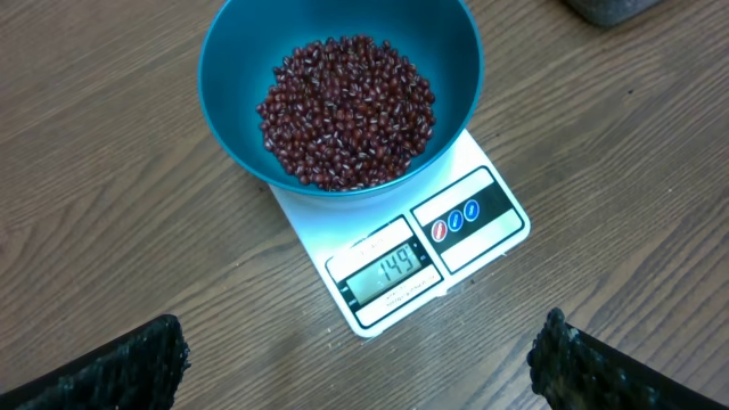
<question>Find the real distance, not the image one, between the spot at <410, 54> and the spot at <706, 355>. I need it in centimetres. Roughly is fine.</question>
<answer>30</answer>
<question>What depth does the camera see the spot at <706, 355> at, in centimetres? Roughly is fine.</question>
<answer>26</answer>
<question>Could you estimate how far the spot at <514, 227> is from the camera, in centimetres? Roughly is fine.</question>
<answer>27</answer>
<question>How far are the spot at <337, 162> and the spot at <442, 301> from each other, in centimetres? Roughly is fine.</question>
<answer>13</answer>
